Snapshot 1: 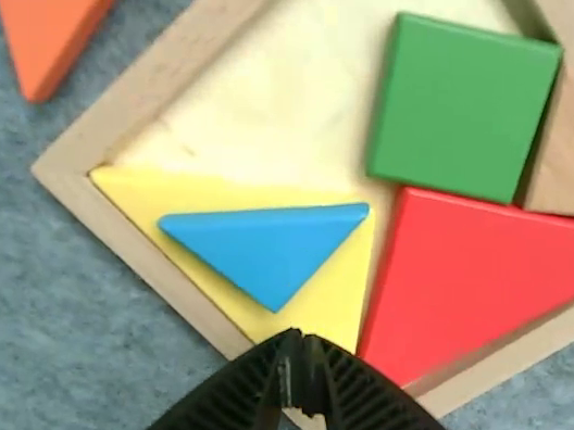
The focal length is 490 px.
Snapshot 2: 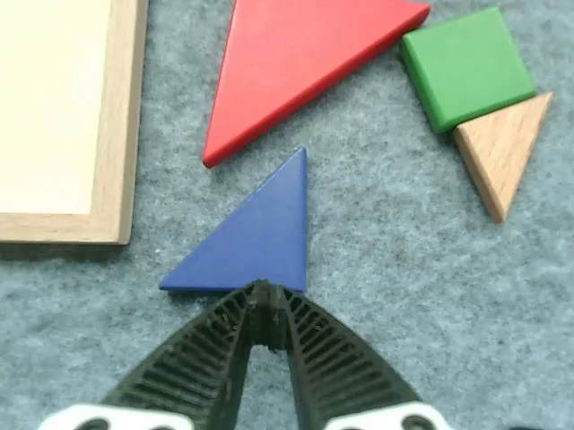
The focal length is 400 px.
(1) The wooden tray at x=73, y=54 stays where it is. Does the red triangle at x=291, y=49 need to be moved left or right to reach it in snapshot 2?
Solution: left
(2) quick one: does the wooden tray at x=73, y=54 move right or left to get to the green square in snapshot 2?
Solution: right
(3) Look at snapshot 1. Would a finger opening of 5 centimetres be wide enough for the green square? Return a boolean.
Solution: true
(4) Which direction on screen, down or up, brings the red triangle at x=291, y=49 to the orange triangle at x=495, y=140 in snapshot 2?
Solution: down
